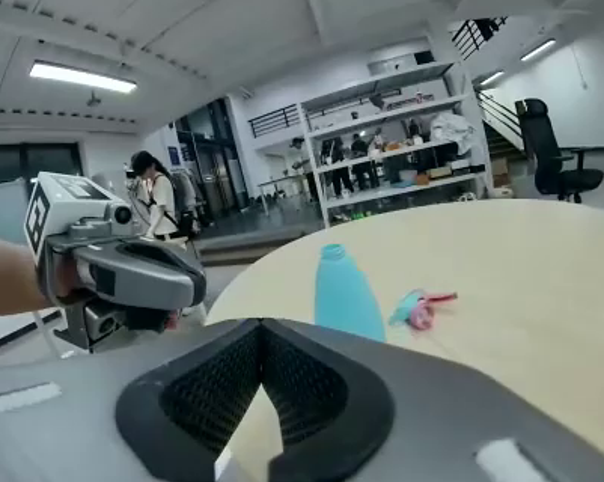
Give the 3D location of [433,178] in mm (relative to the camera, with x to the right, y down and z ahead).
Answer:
(1448, -633, 2315)

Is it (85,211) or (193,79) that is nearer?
(85,211)

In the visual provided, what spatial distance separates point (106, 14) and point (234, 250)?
10.461 ft

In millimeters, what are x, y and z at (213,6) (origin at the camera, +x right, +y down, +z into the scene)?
(-772, -2250, 1384)

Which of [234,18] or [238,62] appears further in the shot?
[238,62]

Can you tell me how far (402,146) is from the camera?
7.536 ft

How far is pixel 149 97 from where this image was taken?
260.0 cm

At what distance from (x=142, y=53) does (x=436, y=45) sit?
11.952 ft

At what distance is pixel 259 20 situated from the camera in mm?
1817

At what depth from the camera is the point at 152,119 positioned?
318.3 centimetres

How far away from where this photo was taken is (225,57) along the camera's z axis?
235.7 centimetres

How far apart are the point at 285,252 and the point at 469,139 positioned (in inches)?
98.22

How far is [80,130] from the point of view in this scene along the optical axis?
7.403 feet

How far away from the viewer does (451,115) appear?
2067 mm

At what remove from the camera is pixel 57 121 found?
1850 millimetres

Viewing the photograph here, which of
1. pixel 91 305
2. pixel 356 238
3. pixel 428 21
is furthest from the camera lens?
pixel 428 21

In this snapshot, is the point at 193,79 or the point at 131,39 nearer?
the point at 131,39

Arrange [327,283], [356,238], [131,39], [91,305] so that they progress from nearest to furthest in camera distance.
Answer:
[91,305] → [327,283] → [356,238] → [131,39]

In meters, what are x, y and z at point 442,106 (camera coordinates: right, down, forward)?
(1.651, -1.439, 2.161)

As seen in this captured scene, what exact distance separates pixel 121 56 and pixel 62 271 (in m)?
2.732

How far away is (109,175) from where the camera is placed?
248.4 cm

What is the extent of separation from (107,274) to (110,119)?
4.569 m

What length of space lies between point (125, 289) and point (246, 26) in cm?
305.2
